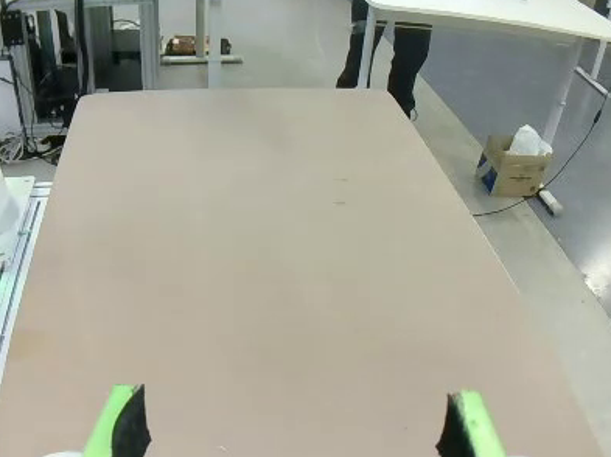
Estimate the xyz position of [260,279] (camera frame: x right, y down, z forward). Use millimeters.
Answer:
(-53, 60, 650)

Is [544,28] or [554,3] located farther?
[554,3]

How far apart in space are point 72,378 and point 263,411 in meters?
0.195

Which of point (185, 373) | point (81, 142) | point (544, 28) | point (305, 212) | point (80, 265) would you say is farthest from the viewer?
point (544, 28)

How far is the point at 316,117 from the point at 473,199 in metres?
1.718

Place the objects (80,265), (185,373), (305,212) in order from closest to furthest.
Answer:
(185,373) → (80,265) → (305,212)

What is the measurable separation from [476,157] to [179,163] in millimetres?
2283

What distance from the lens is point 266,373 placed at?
0.548 m

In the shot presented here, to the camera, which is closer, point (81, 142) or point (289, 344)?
point (289, 344)

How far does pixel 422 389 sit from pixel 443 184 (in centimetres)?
38.8

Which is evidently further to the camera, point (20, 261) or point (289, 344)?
point (20, 261)

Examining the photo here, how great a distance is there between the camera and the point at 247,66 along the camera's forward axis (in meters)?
3.437

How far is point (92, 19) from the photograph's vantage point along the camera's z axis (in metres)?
2.304

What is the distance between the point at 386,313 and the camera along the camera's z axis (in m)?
0.627

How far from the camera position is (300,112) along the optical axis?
98.9 centimetres

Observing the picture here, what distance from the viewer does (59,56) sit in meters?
2.516

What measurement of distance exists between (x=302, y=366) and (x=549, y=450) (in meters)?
0.273

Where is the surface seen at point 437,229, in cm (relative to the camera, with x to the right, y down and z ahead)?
(18.3, 0.1, 75.5)

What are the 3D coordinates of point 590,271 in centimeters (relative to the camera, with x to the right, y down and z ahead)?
(123.6, 18.2, 219.6)

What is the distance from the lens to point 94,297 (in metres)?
0.601

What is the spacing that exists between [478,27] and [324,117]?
1.061 meters

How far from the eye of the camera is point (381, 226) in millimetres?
751

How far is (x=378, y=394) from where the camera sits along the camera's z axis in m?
0.541
